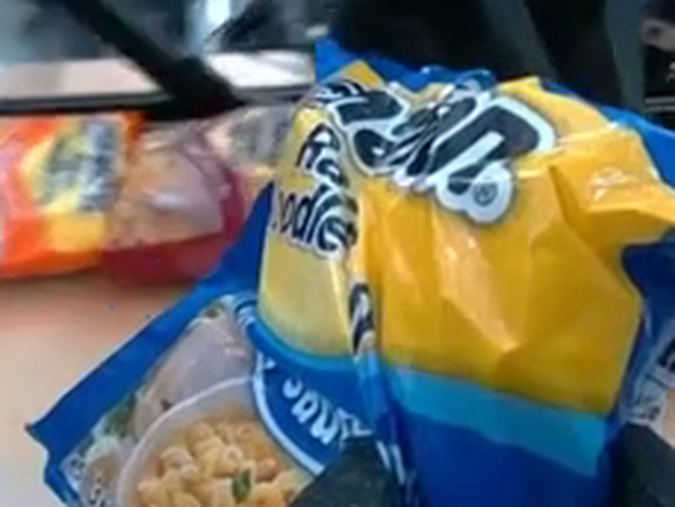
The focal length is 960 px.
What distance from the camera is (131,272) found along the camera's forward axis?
0.445 m

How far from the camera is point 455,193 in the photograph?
0.103 meters

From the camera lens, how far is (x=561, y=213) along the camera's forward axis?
0.305ft

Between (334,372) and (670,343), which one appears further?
(334,372)

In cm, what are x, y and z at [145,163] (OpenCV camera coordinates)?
(-9.1, -4.2, 47.5)

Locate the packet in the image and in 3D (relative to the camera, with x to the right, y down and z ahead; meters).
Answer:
(473, 269), at (0.014, 0.002, 0.098)

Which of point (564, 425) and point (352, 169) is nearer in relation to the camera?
point (564, 425)

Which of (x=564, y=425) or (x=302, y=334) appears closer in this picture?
(x=564, y=425)

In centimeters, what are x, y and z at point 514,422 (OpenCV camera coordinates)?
(1.7, 1.6, 9.2)

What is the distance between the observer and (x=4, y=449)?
36.2cm

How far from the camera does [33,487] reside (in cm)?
34.5

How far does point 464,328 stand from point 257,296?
0.058 m

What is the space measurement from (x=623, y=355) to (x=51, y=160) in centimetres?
44.1

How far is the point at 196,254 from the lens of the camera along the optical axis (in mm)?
444

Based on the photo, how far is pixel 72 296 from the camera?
17.80 inches

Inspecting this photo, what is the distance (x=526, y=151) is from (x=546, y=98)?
0.011 meters

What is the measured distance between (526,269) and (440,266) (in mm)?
11

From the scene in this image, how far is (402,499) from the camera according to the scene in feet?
0.319
